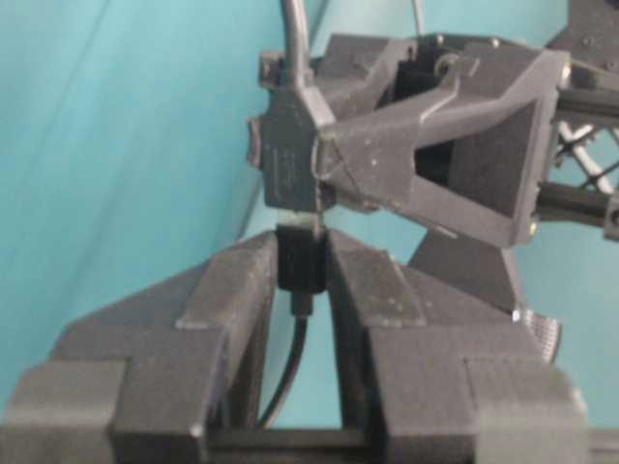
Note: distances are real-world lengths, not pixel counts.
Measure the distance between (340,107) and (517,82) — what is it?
39 millimetres

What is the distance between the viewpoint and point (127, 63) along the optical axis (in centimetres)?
26.0

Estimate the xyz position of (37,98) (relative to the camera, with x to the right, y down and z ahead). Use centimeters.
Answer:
(-9.9, -5.3, 23.1)

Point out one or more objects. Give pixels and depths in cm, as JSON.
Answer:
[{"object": "dark socket", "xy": [301, 262], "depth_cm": 15.6}]

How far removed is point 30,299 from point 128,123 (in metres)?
0.088

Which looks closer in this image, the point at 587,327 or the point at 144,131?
the point at 144,131

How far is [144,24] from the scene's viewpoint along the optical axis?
0.255 m

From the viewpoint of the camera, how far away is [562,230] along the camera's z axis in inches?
33.76

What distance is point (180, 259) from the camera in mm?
351

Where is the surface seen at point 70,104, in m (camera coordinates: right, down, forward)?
(-0.093, -0.053, 0.247)

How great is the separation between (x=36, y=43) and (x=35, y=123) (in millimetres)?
32

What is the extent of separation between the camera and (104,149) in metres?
0.274

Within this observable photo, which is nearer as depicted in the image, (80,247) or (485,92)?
(485,92)

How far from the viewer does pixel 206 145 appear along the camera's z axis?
32.6cm

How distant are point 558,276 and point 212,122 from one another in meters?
0.664

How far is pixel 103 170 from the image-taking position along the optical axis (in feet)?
0.913

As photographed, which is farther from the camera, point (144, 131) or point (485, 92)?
point (144, 131)

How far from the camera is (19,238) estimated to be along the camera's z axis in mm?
257
